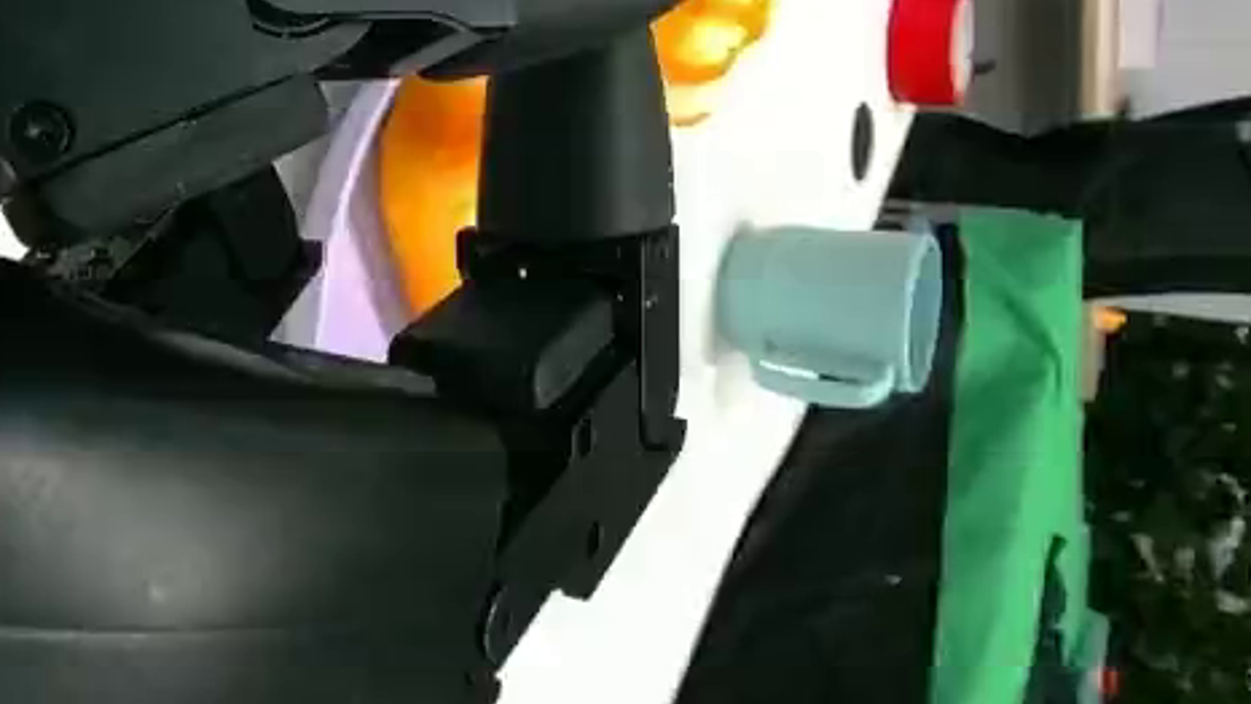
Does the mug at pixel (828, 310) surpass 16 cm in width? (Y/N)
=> N
